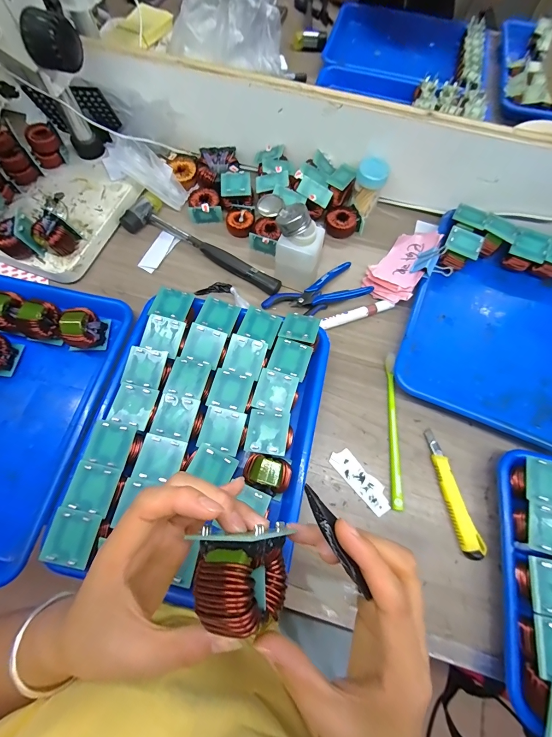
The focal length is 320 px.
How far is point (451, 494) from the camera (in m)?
0.357
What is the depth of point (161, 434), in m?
0.335
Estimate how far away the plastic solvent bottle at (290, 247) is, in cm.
41.6
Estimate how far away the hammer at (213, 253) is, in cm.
47.4
